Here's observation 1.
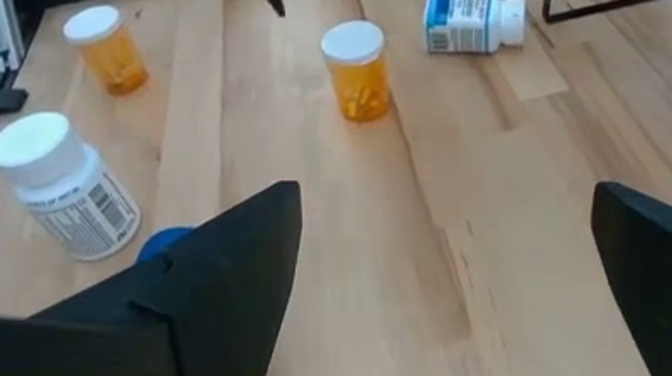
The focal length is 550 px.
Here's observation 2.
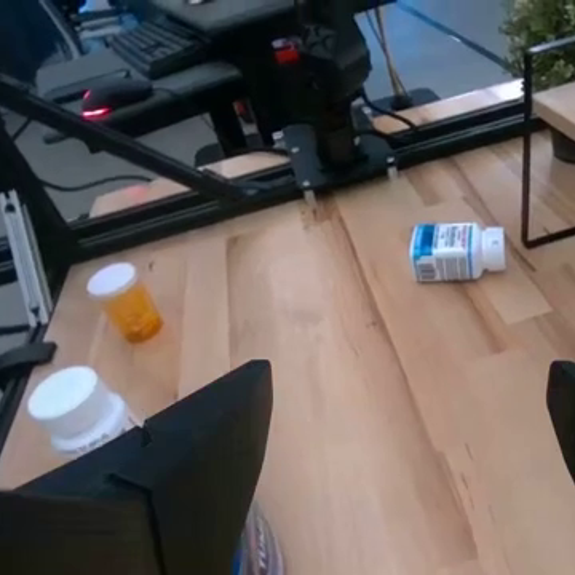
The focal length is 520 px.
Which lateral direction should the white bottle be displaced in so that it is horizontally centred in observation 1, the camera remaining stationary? right
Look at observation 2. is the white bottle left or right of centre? right
